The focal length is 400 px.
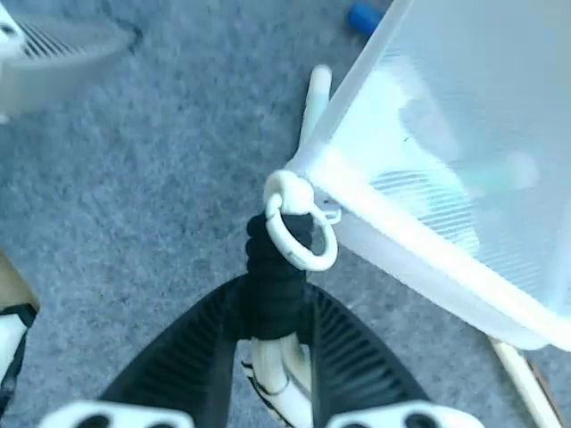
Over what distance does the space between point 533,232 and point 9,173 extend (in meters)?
0.287

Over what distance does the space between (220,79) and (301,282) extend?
5.98 inches

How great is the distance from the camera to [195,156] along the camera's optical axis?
0.221 m

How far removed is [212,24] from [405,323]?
0.198m

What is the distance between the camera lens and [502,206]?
227 mm

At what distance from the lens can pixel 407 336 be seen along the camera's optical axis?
8.77 inches

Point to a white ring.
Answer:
(300, 234)

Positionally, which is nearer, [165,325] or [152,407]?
[152,407]

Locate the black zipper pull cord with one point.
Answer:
(272, 268)

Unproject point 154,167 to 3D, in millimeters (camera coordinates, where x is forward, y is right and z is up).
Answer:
(219, -77, 26)

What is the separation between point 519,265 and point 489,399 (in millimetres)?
77

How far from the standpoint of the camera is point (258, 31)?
228 millimetres

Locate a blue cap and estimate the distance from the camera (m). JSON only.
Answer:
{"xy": [365, 17], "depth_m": 0.226}

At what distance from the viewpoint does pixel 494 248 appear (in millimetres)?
224

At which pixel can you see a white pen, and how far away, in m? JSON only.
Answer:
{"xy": [312, 94], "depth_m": 0.221}

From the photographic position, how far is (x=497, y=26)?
0.231m

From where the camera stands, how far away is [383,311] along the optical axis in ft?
0.730

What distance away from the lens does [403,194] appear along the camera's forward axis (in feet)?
0.722

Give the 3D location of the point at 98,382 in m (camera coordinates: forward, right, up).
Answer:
(0.210, -0.103, -0.088)

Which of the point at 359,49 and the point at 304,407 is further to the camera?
the point at 359,49

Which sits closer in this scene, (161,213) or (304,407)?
(304,407)
